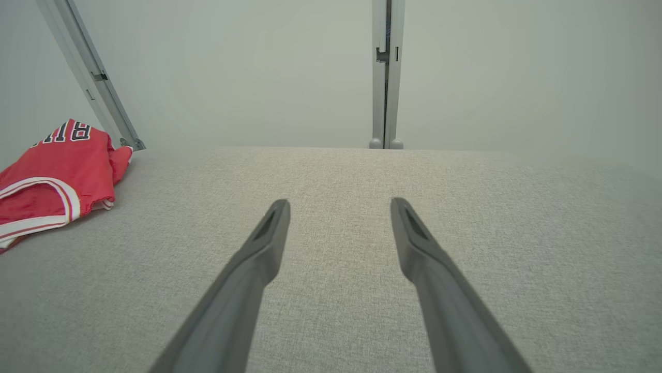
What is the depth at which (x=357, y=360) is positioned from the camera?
18.8 cm

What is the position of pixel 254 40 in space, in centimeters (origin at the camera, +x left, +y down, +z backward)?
(22.5, -42.5, -74.4)

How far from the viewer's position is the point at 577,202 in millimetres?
307

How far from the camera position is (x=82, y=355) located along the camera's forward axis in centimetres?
21.0

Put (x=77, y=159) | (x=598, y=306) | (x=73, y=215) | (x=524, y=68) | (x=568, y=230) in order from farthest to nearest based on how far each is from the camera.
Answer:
(x=524, y=68) → (x=77, y=159) → (x=73, y=215) → (x=568, y=230) → (x=598, y=306)

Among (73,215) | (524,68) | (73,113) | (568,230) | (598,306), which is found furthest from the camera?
(73,113)

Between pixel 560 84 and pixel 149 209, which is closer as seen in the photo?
pixel 149 209

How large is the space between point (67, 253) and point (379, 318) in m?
0.384

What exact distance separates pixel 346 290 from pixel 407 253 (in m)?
0.164

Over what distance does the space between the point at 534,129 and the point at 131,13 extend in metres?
1.265

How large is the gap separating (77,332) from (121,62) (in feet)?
3.248

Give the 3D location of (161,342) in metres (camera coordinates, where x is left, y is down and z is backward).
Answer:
(0.146, 0.135, -0.212)

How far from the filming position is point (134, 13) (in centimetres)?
76.7

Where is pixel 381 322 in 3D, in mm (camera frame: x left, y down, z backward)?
(-42, 113, -208)

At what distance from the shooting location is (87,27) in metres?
0.816

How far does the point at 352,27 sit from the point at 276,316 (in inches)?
28.02

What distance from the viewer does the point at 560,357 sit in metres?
0.176

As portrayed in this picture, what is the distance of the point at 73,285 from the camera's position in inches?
10.42

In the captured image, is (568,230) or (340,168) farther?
(340,168)

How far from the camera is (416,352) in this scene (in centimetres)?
18.9

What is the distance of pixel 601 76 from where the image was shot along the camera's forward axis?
1.981 feet

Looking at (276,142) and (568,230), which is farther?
(276,142)

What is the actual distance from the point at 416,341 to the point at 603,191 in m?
0.344
